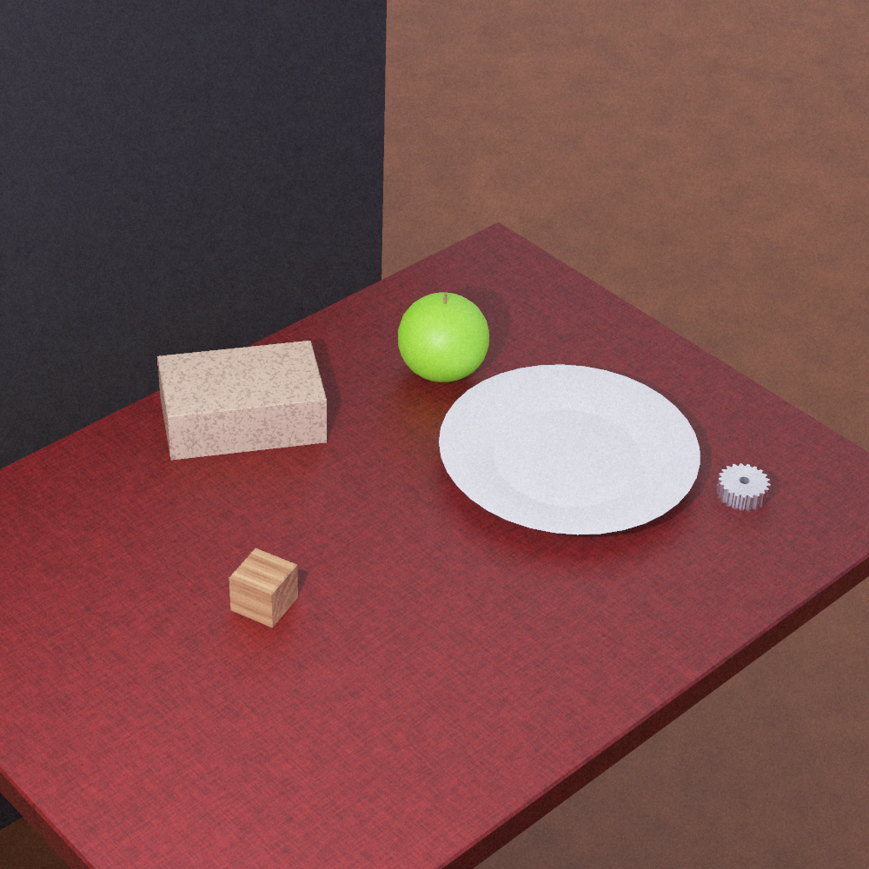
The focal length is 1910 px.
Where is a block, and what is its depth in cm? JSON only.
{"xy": [263, 587], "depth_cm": 140.4}
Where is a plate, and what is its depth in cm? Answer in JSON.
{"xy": [569, 449], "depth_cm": 158.5}
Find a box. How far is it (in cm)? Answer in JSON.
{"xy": [242, 400], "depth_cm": 155.2}
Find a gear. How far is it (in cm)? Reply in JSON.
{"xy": [743, 487], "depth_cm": 154.0}
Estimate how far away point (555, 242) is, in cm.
299.1
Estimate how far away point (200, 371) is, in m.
1.58
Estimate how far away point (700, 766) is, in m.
2.19
